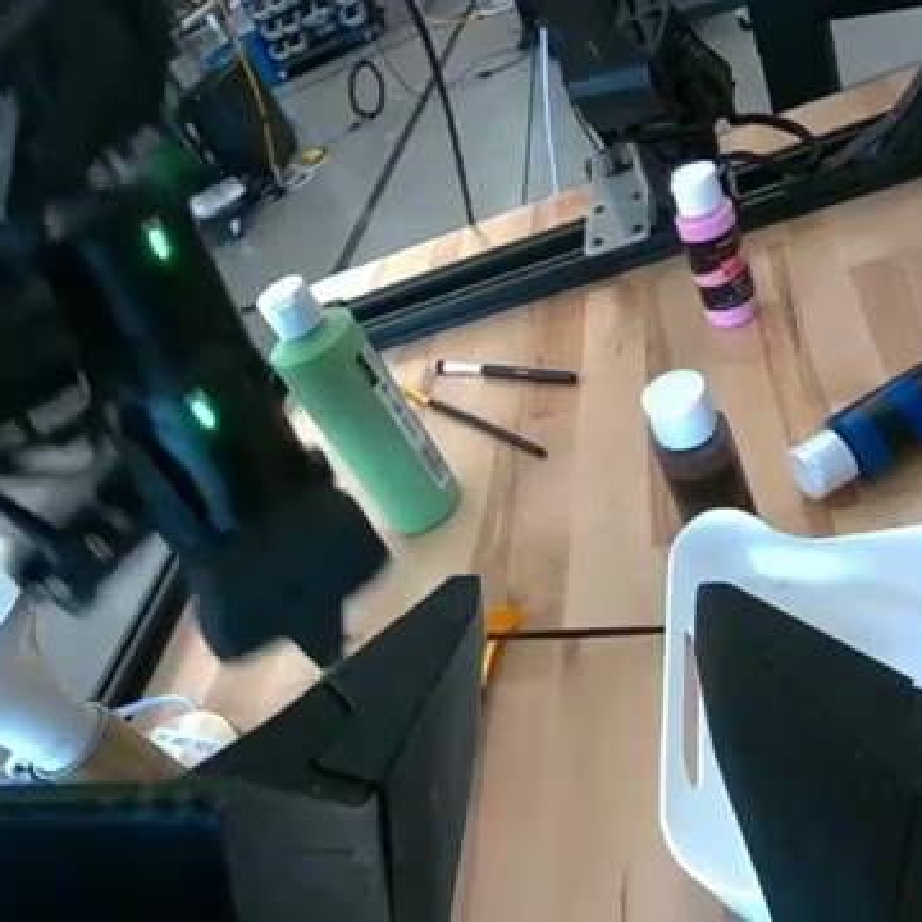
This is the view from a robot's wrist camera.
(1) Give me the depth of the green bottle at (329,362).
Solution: Roughly 42.2 centimeters.
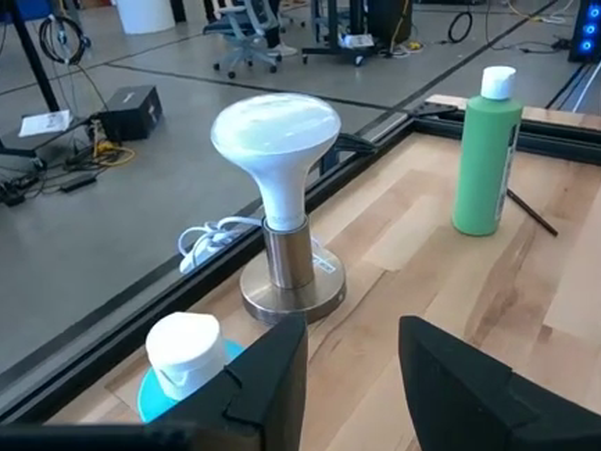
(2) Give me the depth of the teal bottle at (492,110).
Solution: Roughly 39.7 centimeters.
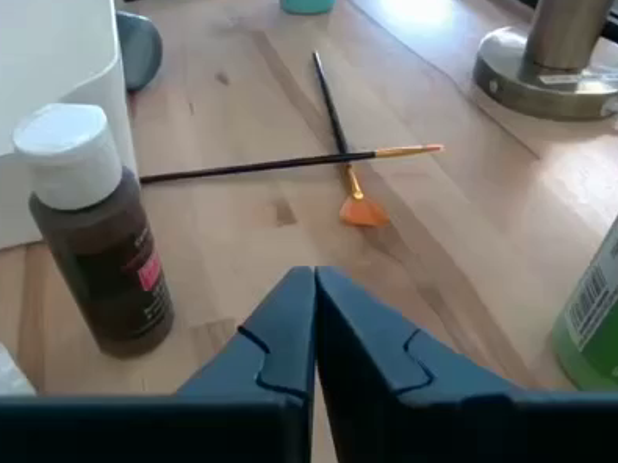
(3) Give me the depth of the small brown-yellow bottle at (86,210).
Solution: Roughly 15.3 centimeters.
